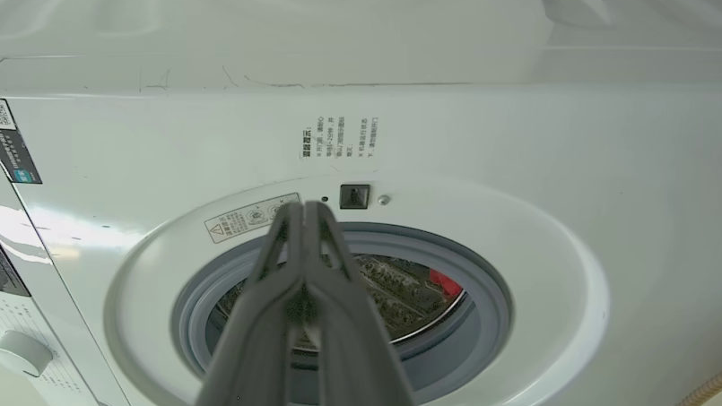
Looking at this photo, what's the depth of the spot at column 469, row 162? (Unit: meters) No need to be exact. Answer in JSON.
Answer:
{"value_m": 0.30}
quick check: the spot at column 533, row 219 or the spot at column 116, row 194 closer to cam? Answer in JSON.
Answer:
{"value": "spot at column 116, row 194"}
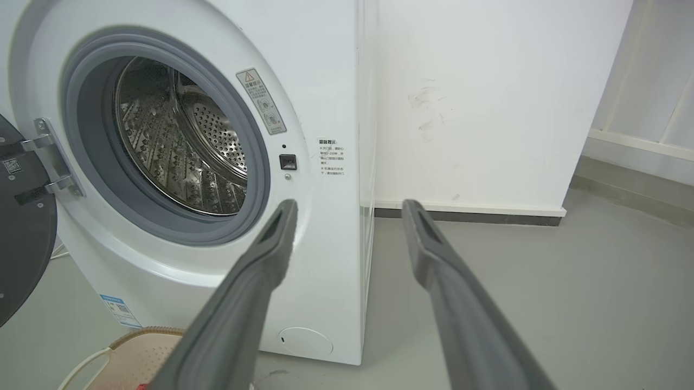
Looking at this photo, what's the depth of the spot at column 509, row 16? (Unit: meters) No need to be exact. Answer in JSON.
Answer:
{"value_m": 0.70}
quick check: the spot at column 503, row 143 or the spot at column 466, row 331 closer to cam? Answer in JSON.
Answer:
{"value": "spot at column 466, row 331"}
